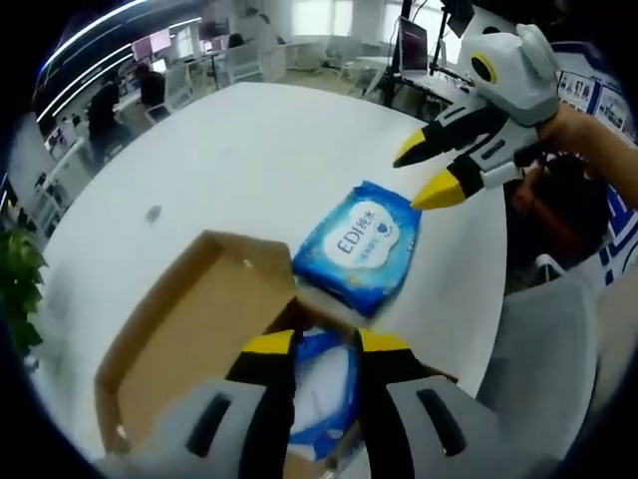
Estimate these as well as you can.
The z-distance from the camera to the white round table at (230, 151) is 16.0in.
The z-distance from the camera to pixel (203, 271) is 9.1in.
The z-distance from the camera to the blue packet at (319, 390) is 6.0in.
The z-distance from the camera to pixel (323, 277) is 8.4in.
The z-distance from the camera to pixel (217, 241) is 9.1in.
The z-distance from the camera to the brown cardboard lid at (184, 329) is 6.9in.
